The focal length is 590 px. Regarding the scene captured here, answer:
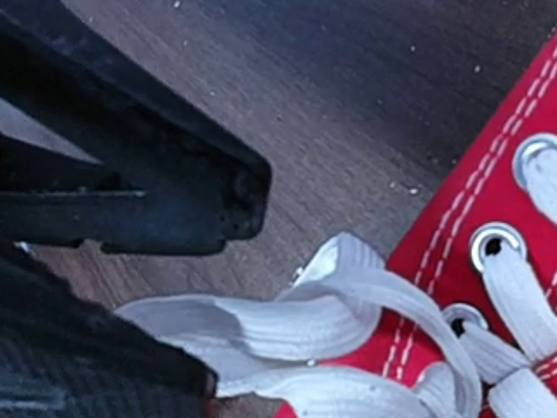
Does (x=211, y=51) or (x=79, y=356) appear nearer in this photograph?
(x=79, y=356)

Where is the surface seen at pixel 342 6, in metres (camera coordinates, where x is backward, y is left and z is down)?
(-0.180, -0.019, -0.065)

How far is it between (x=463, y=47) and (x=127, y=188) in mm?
101

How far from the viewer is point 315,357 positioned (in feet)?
0.279

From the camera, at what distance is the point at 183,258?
0.223 meters

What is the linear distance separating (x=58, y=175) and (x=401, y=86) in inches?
3.96

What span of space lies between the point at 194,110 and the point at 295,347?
36mm

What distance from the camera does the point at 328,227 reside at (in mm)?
174

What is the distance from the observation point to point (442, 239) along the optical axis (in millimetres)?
97

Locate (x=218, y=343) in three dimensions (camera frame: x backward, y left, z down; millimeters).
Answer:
(-83, 9, 19)

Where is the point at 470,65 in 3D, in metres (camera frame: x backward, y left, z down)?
(-0.145, -0.050, -0.037)

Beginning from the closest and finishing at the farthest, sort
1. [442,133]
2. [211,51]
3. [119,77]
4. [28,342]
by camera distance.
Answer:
[28,342]
[119,77]
[442,133]
[211,51]

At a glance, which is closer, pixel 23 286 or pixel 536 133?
pixel 23 286

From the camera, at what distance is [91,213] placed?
94mm

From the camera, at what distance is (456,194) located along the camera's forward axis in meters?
0.097

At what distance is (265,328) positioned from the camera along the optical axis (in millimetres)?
84

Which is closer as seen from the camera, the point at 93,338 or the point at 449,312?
the point at 93,338

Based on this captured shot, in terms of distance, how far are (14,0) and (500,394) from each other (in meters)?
0.091

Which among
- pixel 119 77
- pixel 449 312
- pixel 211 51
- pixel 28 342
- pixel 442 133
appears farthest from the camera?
pixel 211 51

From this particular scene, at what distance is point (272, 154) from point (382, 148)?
4.4cm

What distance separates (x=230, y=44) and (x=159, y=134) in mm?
151

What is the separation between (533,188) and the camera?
0.084 meters

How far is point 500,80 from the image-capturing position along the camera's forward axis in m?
0.139
